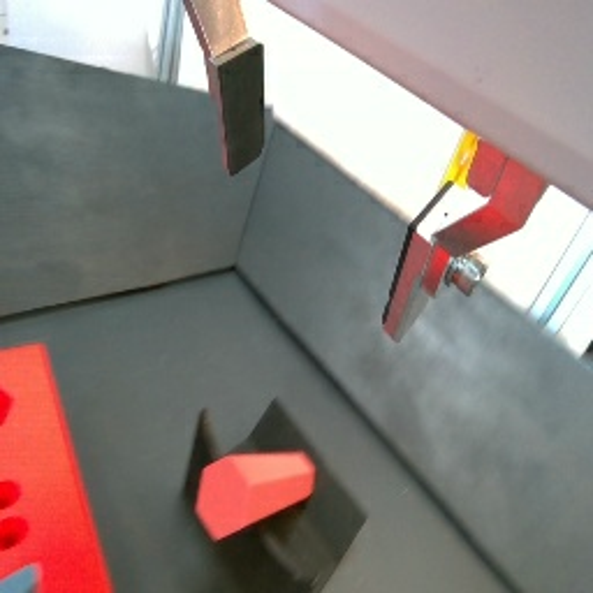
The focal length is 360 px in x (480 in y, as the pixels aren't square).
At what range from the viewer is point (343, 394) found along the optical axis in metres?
0.469

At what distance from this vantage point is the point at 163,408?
14.03 inches

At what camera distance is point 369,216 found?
53.6cm

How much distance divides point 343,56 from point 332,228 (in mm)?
255

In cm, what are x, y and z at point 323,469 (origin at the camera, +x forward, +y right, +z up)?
(33.3, 3.1, -11.7)

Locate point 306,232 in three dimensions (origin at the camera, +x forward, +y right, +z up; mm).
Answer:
(552, 26, 75)

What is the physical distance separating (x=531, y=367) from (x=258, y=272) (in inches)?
14.41

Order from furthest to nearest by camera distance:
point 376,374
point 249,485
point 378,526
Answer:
point 376,374 → point 378,526 → point 249,485

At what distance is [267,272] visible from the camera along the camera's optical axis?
1.791 feet

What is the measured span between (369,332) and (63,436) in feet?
1.147

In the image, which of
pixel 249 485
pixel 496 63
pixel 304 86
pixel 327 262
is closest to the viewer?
pixel 496 63

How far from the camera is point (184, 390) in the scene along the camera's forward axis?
38.1 centimetres

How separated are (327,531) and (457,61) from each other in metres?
0.313

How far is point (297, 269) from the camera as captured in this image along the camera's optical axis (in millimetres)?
535

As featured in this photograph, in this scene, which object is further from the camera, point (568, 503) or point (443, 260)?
point (568, 503)

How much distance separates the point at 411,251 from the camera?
10.4 cm

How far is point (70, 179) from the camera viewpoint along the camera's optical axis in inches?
15.78

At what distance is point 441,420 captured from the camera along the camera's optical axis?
1.387 feet

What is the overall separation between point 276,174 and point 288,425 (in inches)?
13.86

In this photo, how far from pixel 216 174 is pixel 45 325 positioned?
279mm

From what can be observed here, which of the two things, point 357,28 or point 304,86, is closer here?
point 357,28

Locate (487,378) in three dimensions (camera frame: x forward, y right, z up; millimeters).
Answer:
(426, 234, -71)

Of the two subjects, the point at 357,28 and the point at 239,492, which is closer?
the point at 357,28
